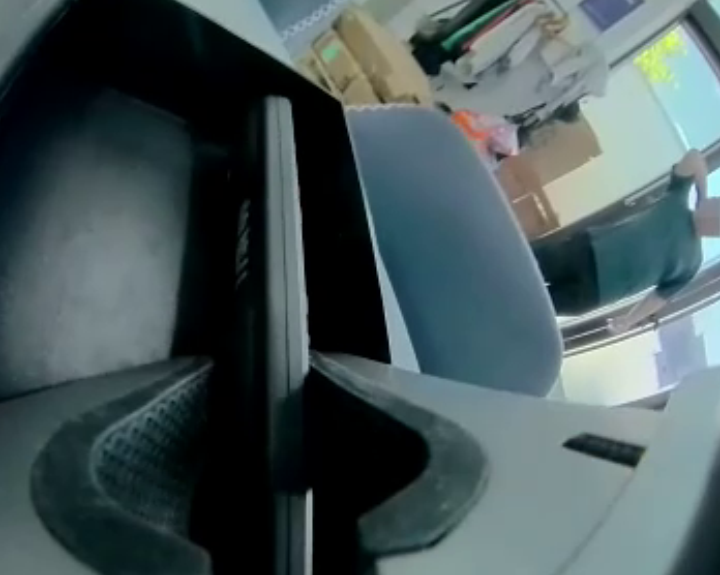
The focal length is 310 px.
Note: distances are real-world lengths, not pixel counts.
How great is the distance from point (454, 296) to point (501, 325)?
54 millimetres

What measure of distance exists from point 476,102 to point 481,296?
2947mm

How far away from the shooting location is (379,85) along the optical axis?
1.63 m

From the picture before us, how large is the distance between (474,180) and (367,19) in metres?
2.03

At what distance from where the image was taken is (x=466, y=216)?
291 mm

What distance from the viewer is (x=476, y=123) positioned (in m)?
1.75

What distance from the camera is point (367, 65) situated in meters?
1.61

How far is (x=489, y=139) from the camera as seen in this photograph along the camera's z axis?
71.57 inches

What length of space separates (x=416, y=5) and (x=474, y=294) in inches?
156.46

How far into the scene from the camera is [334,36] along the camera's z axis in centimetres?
160.9

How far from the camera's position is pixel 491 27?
187.9 cm

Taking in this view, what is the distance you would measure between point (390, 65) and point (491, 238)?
5.694 feet

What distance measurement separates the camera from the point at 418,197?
28.7cm

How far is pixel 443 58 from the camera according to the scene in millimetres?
2270

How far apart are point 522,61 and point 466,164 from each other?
2795 mm

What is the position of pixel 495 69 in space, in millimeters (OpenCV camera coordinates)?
(1254, -1679, 2260)

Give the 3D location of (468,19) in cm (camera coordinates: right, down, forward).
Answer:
(100.4, -192.3, 192.7)

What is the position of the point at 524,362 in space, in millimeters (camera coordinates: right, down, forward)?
(156, 75, 311)
